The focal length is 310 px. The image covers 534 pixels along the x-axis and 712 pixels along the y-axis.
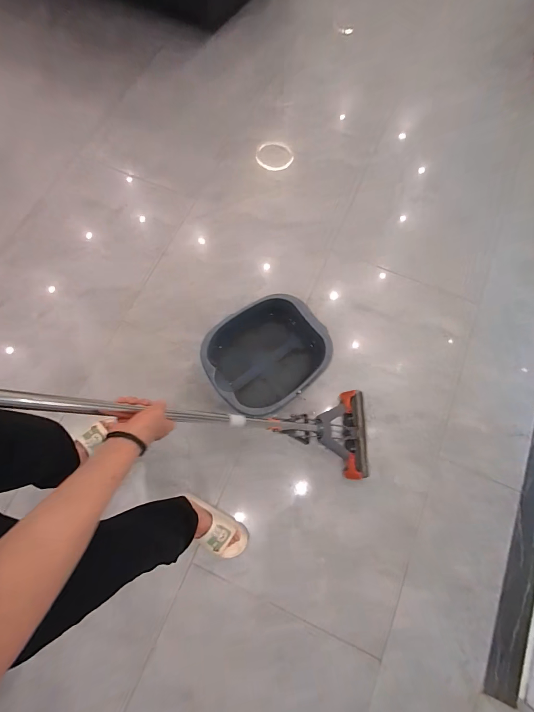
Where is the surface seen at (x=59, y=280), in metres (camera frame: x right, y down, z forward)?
(-0.784, -0.284, 1.188)

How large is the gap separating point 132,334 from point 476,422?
1210 mm

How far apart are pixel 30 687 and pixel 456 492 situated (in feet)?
4.27

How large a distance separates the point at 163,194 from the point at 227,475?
1137 mm

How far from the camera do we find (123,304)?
1159 mm

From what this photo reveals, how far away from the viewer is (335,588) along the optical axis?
0.91m

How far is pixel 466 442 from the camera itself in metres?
1.01

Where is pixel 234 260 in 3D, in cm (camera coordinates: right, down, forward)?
(-12.5, -36.8, 121.6)

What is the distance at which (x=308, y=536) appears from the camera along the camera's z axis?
95.9cm

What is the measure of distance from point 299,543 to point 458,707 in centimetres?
56.4

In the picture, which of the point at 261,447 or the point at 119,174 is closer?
the point at 261,447

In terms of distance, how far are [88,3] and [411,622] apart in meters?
2.85

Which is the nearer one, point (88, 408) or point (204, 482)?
point (88, 408)

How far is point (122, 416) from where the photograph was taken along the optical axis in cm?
45.8

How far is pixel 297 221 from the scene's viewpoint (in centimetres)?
125.2

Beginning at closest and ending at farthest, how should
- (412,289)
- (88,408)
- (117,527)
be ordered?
(88,408) → (117,527) → (412,289)

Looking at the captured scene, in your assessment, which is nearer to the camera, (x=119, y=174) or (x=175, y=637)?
(x=175, y=637)

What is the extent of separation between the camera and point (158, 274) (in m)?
1.22

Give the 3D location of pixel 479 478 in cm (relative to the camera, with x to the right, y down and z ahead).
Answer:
(66.8, 38.5, 99.1)

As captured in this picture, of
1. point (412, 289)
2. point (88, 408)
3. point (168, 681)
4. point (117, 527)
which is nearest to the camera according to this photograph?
point (88, 408)

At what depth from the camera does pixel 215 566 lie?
3.036ft

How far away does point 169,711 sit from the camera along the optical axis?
32.24 inches

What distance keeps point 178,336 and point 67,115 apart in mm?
1221
